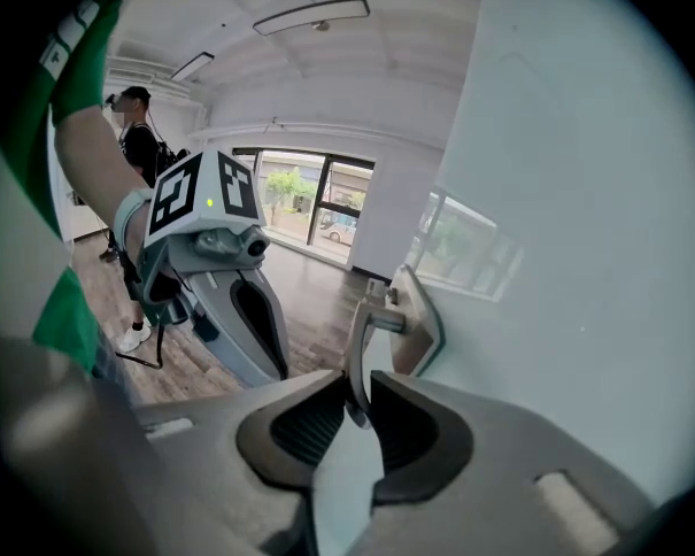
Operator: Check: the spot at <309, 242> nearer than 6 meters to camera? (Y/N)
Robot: Y
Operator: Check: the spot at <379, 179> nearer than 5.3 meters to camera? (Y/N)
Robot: Y
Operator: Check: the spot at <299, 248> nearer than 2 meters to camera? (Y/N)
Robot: N
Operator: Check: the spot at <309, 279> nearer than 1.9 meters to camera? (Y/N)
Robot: N
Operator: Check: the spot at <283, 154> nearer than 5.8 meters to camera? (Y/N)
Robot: Y
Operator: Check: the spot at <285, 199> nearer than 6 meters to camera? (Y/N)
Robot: Y
